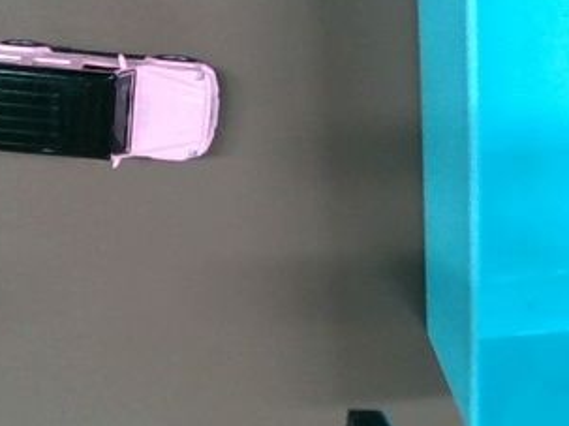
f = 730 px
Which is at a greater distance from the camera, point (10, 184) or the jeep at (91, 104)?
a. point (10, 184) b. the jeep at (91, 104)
a.

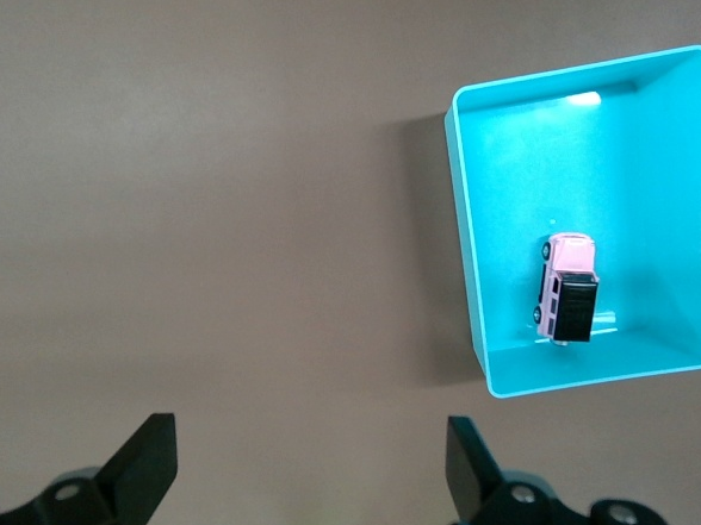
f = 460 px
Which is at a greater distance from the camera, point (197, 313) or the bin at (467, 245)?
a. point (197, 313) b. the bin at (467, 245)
a.

